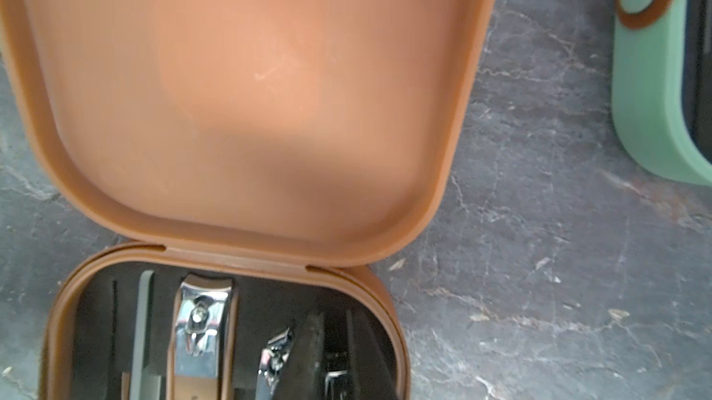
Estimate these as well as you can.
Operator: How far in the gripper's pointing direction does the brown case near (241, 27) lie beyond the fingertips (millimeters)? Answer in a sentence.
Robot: The fingertips would draw even with the brown case near (241, 27) after a forward move of 20 millimeters.
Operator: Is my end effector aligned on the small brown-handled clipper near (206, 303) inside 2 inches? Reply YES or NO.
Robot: YES.
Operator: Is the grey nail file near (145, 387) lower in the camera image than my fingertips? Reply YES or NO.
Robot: YES.
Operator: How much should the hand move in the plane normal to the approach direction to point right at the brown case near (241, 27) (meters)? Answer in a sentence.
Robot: To center the brown case near (241, 27) on the tool axis, the gripper moves 0.024 meters to the left and 0.079 meters up.
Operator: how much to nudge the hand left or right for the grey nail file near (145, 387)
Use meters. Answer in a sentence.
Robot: The left/right gap between the gripper fingers and the grey nail file near (145, 387) measures 0.060 meters to the left.
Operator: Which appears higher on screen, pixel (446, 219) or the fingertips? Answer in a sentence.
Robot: Pixel (446, 219) is higher in the image.
